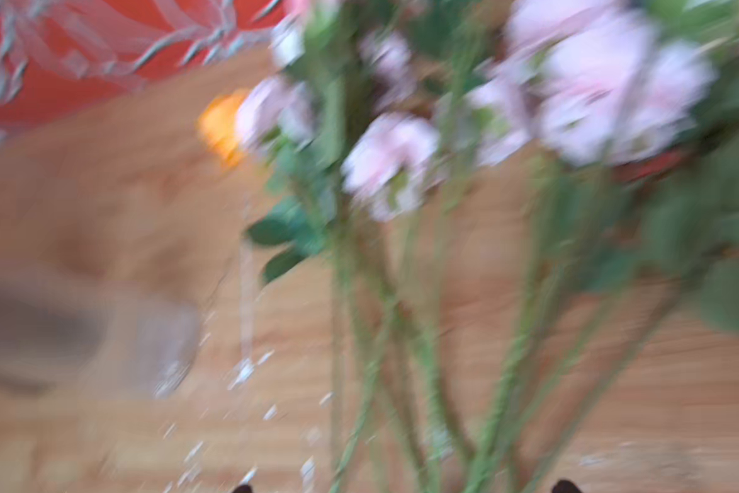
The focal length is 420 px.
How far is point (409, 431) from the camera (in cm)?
29.3
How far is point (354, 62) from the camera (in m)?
0.366
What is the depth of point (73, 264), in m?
0.489
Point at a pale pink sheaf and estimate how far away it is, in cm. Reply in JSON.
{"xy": [396, 146], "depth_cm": 31.5}
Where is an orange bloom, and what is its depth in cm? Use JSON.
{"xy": [215, 125], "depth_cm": 40.2}
